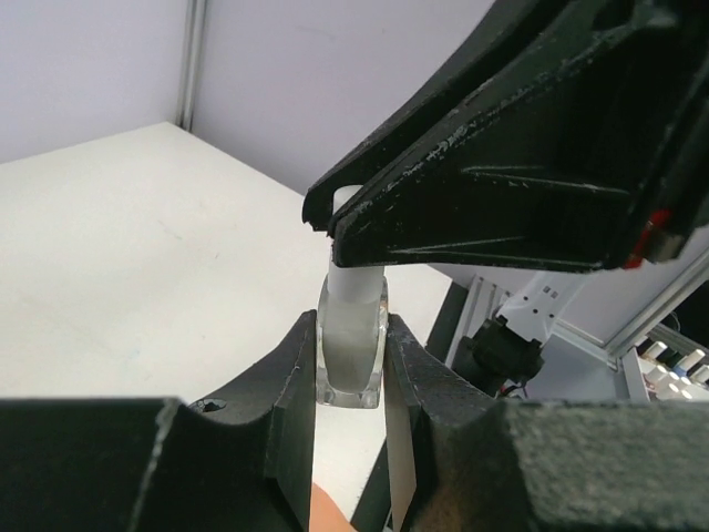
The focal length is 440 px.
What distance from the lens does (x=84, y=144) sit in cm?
76.6

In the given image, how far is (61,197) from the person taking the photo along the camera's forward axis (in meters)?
0.65

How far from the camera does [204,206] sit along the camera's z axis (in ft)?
2.46

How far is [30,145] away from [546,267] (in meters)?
0.83

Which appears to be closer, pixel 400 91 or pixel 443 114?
pixel 443 114

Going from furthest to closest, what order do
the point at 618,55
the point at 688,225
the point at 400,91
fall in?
1. the point at 400,91
2. the point at 688,225
3. the point at 618,55

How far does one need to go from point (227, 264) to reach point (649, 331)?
78.6 centimetres

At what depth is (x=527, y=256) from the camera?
0.12 metres

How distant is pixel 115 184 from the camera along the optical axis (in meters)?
0.71

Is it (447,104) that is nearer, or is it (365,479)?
(447,104)

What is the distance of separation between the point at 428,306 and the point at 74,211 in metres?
0.57

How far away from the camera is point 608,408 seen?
0.111 feet

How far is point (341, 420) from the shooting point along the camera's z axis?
527 millimetres

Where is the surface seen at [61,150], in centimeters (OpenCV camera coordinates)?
(-50.3, -20.9, 73.3)

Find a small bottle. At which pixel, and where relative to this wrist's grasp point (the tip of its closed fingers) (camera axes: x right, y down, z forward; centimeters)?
[352, 329], offset (0.0, 0.0, -1.6)

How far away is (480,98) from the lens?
0.334 ft

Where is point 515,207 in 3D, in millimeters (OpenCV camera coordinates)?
(42, -17, 114)

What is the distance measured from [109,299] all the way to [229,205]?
11.67 inches
